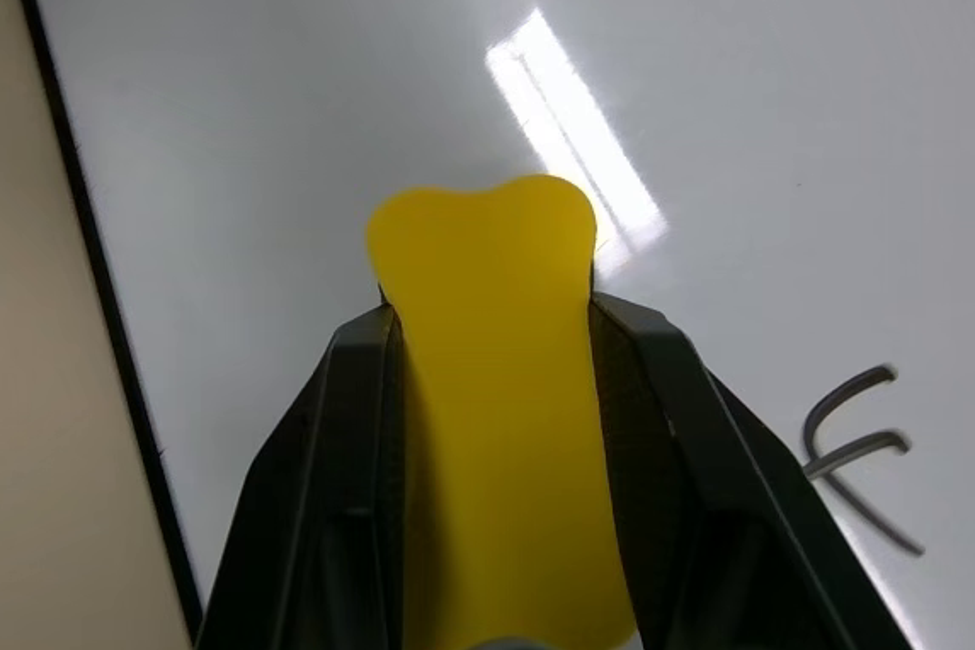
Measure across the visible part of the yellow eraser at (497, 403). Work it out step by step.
Real size ≈ 6.0 cm
Endpoints: (477, 191), (520, 636)
Size in pixels = √((520 − 477)² + (636 − 191)²) = 447 px
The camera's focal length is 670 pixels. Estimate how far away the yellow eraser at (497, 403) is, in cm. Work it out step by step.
Depth = focal length × real size / size in pixels = 670 × 6.0 / 447 = 9.0 cm
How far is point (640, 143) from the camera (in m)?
0.128
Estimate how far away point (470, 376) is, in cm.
9.0
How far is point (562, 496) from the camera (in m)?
0.087
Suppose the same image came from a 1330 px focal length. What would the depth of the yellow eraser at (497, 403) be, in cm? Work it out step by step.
Depth = focal length × real size / size in pixels = 1330 × 6.0 / 447 = 17.9 cm
